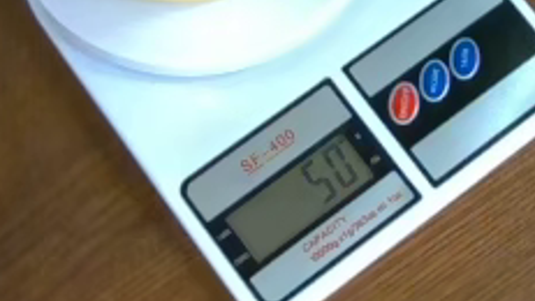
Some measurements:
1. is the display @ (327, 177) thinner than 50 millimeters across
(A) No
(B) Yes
(B)
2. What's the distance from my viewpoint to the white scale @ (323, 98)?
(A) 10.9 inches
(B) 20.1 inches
(A)
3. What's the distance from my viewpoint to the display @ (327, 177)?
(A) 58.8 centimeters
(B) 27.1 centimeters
(B)
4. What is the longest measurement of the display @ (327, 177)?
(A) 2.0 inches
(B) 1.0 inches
(A)
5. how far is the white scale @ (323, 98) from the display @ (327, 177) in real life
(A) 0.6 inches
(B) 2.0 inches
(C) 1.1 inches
(C)
